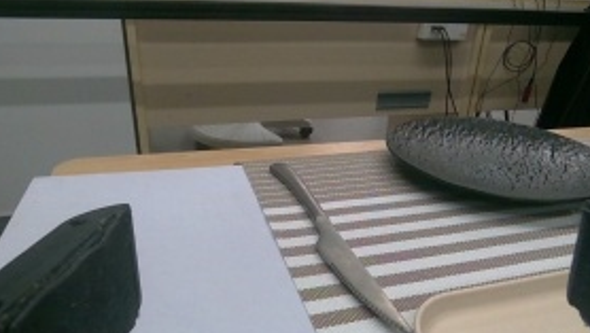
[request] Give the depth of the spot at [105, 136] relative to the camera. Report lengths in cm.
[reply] 137.4
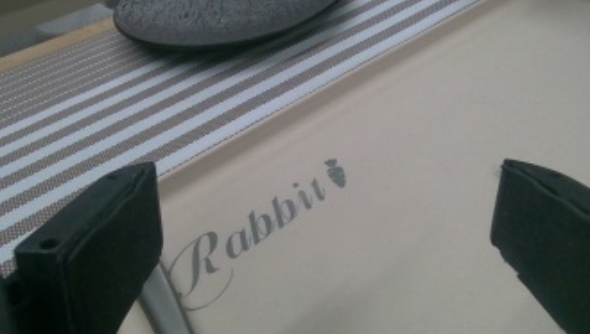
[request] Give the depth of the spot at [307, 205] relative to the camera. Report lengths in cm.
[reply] 18.5
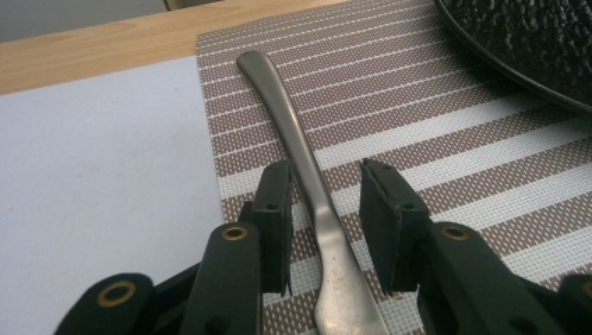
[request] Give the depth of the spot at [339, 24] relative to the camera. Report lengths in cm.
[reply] 19.3
